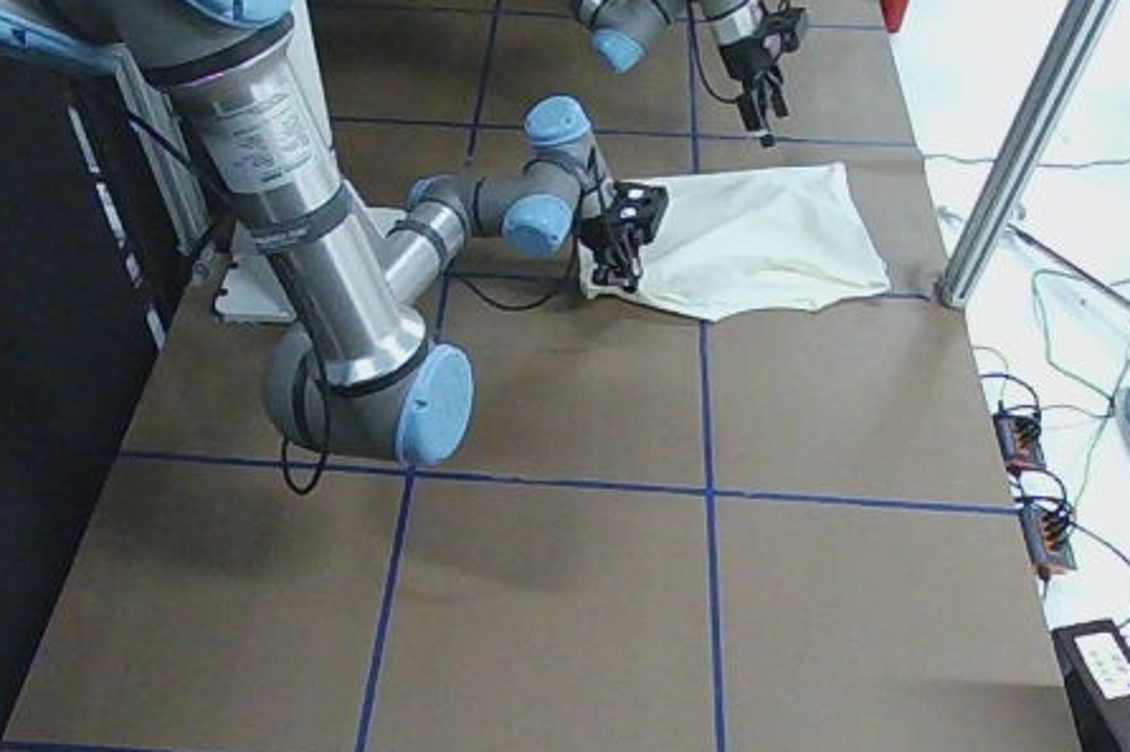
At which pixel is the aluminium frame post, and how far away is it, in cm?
(1032, 132), 119.4 cm
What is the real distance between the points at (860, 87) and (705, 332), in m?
0.75
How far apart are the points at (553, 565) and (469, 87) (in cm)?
107.4
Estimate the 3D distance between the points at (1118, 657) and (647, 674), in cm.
58.0
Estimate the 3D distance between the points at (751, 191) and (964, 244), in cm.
36.6
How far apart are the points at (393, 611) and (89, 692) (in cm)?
35.2
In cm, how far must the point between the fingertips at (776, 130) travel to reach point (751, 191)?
10.1
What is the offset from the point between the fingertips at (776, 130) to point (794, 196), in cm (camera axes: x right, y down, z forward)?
3.2, 10.5, 1.1
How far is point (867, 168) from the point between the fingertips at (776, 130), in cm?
20.7
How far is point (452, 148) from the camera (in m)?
1.66
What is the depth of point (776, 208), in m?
1.52
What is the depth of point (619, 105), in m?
1.75
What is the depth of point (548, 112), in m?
1.15
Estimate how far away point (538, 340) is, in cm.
139.2
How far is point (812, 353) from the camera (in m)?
1.39
